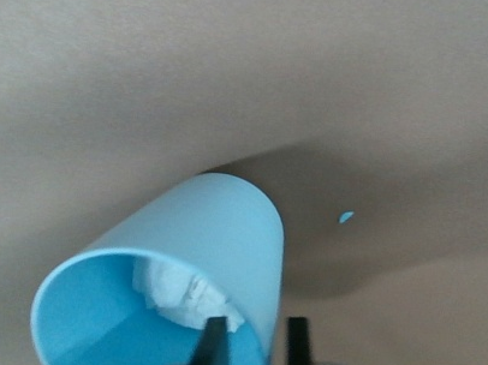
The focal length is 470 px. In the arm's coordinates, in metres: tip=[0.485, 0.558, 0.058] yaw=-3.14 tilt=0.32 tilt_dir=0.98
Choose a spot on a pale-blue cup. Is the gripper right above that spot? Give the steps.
Pale-blue cup: pixel (214, 226)
Spot straight below the gripper: (257, 340)
Gap right in the image ≈ -0.014 m
Gap up in the image ≈ 0.042 m
Image right, in the arm's axes = (cos(yaw), sin(yaw)) = (cos(-3.14), sin(-3.14)) = (-1.000, -0.002)
Image up, in the arm's axes = (-sin(yaw), cos(yaw)) = (0.002, -1.000)
Move = gap right × image right + gap up × image up = -0.014 × (-1.000, -0.002) + 0.042 × (0.002, -1.000) = (0.014, -0.042) m
Goal = tip + move = (0.485, 0.558) + (0.014, -0.042) = (0.499, 0.516) m
Length of the move = √(0.014² + (-0.042)²) = 0.044 m
Lined up (within 0.02 m)? 0.044 ≥ 0.02, so no
